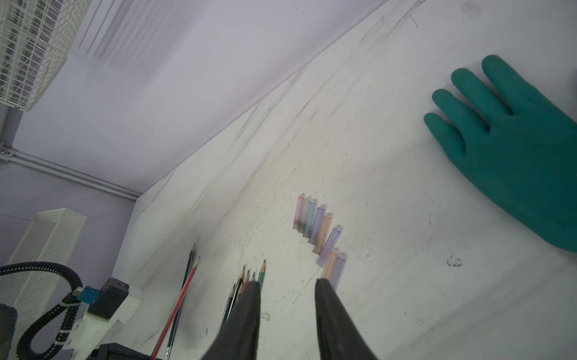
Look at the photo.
How far into the scene is the caps @ (318, 230), counting from the camera?
Roughly 26.6cm.
How much farther from the camera is the surface at (169, 141) than the surface at (349, 185)?
Roughly 37.4cm.
The surface at (206, 301) is it farther from camera than the surface at (218, 31)?
No.
What distance is there between the caps @ (318, 230) and the surface at (169, 141)?
Roughly 58.6cm.
Could you work out the distance between the surface at (305, 153) and the surface at (218, 31)?
Roughly 30.6cm.
Measure the straight-line distance from the surface at (349, 185) to the surface at (239, 282).
Roughly 21.8cm.
